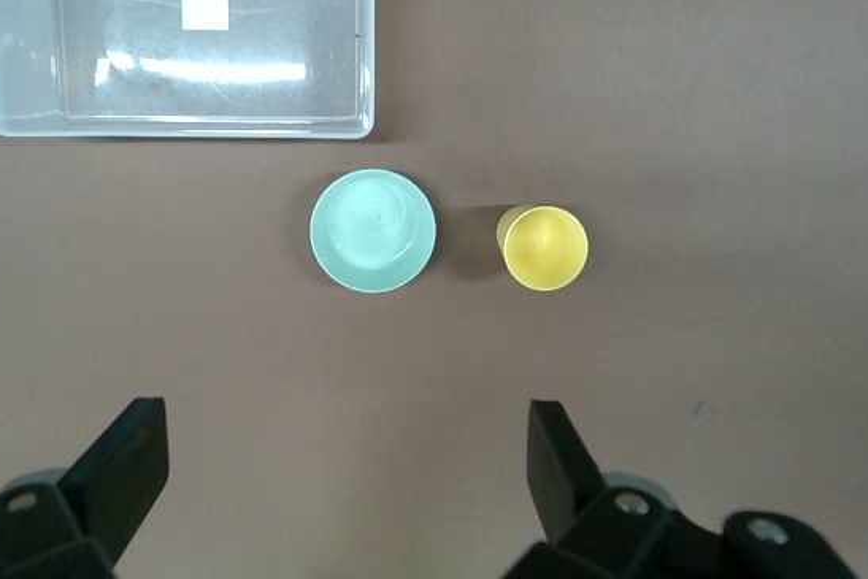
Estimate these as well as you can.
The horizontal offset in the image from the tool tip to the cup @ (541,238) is 155 mm to the right.
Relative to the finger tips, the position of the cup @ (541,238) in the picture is higher.
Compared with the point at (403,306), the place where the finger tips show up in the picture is lower.
